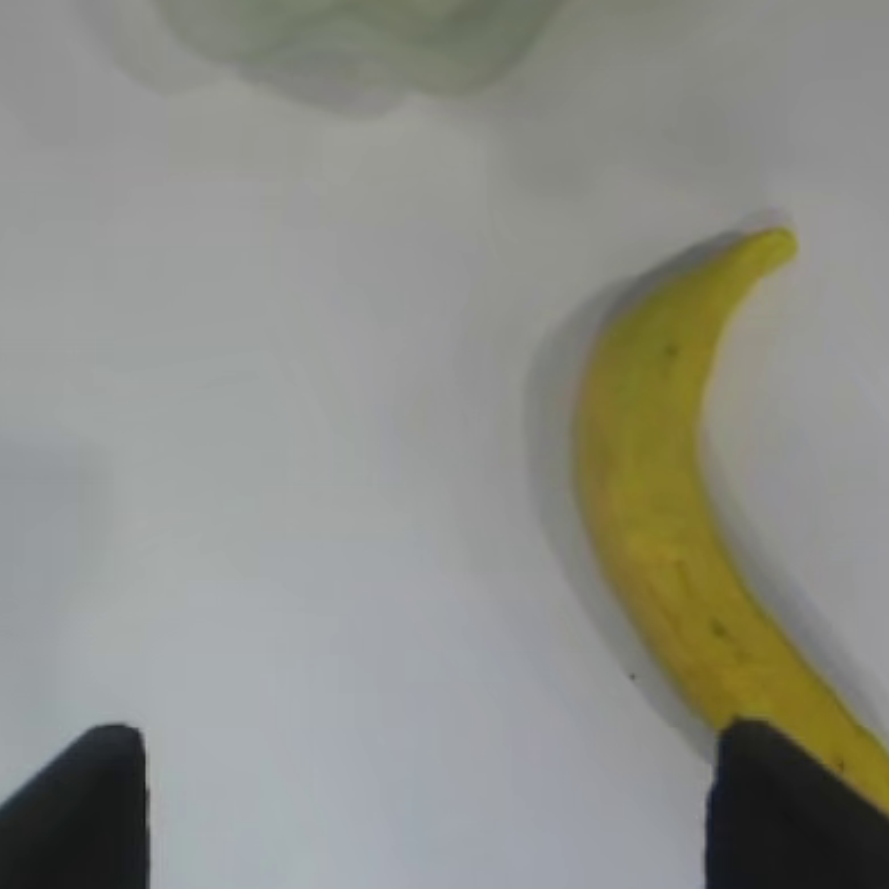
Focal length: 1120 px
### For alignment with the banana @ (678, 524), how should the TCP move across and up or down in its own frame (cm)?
7.2 centimeters right and 4.3 centimeters down

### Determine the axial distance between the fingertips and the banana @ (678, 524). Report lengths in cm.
18.9 centimeters

